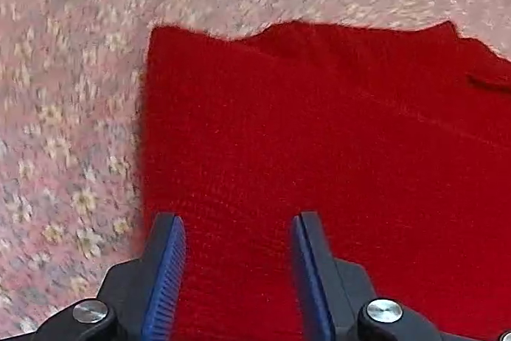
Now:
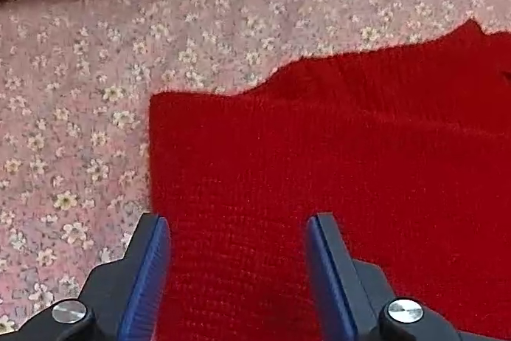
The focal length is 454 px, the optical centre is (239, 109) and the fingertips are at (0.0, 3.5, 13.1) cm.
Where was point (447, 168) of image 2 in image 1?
[413, 151]
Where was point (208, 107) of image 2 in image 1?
[204, 49]
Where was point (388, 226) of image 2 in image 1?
[360, 192]
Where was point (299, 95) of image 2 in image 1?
[290, 56]
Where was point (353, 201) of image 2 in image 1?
[328, 166]
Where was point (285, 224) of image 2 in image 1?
[265, 175]
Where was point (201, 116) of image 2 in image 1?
[197, 58]
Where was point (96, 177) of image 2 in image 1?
[84, 95]
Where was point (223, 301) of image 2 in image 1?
[202, 231]
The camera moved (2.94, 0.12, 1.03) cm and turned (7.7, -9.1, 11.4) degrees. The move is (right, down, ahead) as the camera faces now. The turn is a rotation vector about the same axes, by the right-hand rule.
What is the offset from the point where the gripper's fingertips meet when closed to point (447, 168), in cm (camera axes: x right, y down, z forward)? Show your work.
In image 1: (413, 151)
Lens distortion: too large to triangulate
Depth by eye ~ 17.0 cm
Right of the camera ~ 8.5 cm
Down from the camera ~ 2.4 cm
From the fingertips = (right, down, depth) - fingertips = (8.5, 2.4, 17.0) - (0.0, 3.5, 13.1) = (8.5, -1.1, 3.9) cm
If I closed now, would that point be between the fingertips? no
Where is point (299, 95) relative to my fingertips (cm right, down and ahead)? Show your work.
In image 1: (290, 56)
Lens distortion: small
Corrected for the turn = (290, 56) rotated by (-7.7, 9.1, -11.4) degrees = (358, 100)
Shift in x = 358 - 299 = 59 px
Pixels from centre = 358 - 239 = 119 px
Depth = (focal length * move right - pixels from centre * move ahead) / shift = (454 * 2.94 - 119 * 1.03) / 59 = (1334.76 - 122.57) / 59 = 1212.19 / 59 = 20.5 cm
Right of the camera = (x - centre x) * depth / focal length = (299 - 239) * 20.5 / 454 = 2.7 cm
Down from the camera = (y - centre y) * depth / focal length = (95 - 109) * 20.5 / 454 = -0.6 cm
From the fingertips = (right, down, depth) - fingertips = (2.7, -0.6, 20.5) - (0.0, 3.5, 13.1) = (2.7, -4.1, 7.4) cm
If I closed now, would that point be between the fingertips? no
